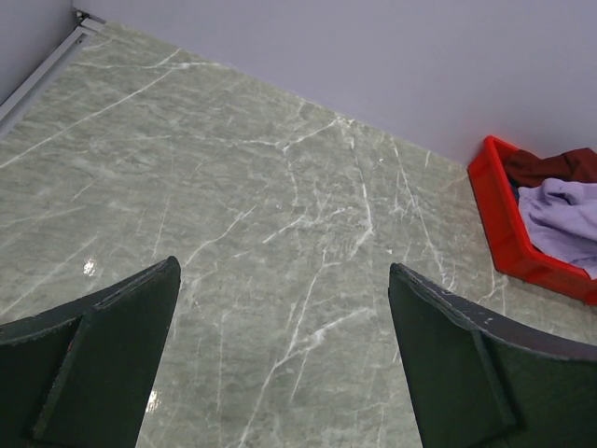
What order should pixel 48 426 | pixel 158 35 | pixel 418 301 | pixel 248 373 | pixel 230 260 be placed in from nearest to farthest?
pixel 48 426, pixel 418 301, pixel 248 373, pixel 230 260, pixel 158 35

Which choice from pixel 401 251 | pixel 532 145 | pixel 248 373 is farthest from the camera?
pixel 532 145

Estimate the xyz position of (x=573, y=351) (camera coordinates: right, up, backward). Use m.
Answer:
(0.049, -0.022, -0.064)

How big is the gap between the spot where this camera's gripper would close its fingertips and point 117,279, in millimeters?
279

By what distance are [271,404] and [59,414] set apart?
312 mm

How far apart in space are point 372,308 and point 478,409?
0.404m

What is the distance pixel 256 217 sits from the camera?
47.6 centimetres

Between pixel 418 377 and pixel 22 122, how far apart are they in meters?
0.500

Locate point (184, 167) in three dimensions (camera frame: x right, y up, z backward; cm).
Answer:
(-14.7, 7.7, -47.5)

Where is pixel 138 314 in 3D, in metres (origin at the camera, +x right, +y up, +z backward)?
(-0.049, -0.027, -0.112)

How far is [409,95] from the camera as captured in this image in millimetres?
664

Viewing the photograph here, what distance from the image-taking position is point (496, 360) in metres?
0.069

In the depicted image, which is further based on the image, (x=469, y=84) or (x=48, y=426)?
(x=469, y=84)

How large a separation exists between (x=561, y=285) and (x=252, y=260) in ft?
1.773

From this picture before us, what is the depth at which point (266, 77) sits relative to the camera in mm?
652

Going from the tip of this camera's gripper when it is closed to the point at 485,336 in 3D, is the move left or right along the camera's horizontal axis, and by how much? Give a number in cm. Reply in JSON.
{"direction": "right", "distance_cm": 4.6}

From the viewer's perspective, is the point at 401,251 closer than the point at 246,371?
No

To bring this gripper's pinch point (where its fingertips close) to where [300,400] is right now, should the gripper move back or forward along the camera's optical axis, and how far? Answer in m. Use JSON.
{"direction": "forward", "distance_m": 0.220}

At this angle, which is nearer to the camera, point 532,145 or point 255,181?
point 255,181

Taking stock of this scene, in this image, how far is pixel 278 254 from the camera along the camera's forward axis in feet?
1.502

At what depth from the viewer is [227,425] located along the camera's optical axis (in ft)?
1.085

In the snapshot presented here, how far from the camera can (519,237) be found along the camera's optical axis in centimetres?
57.3

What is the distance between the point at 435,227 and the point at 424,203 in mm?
49

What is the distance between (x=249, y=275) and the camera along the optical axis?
42.5 cm

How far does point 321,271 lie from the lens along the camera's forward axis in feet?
1.541

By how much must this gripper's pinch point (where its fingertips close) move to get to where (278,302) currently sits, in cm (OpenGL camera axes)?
(-1.6, -7.0, -27.1)

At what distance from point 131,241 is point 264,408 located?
8.71 inches
